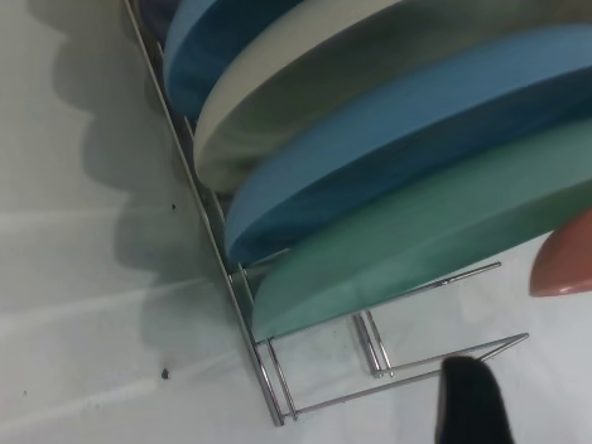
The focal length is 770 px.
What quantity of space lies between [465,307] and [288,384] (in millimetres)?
151

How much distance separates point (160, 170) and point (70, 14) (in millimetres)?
70

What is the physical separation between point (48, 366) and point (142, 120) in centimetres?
10.9

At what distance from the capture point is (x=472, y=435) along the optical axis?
3.87 inches

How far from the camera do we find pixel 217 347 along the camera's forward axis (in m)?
0.317

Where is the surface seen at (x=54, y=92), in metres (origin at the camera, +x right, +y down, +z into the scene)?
(-0.090, -0.049, 0.299)

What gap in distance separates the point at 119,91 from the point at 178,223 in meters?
0.058

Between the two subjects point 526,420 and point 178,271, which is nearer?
point 178,271

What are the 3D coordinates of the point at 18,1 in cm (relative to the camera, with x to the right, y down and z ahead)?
(-10.3, -8.2, 29.9)

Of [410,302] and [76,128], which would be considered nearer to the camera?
[76,128]

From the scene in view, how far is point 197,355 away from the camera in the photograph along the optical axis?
309 mm

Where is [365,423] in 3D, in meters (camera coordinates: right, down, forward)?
(0.033, 0.095, 0.363)

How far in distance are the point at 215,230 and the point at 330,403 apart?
0.312 ft

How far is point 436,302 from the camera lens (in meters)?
0.428

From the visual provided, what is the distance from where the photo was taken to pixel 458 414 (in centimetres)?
10.3

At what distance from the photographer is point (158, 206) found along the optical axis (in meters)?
0.316

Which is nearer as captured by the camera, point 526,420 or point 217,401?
point 217,401

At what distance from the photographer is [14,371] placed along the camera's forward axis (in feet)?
0.848

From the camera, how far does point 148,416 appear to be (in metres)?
0.287

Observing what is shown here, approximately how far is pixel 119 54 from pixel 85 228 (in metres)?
0.079

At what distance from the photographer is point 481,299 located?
46.0 cm
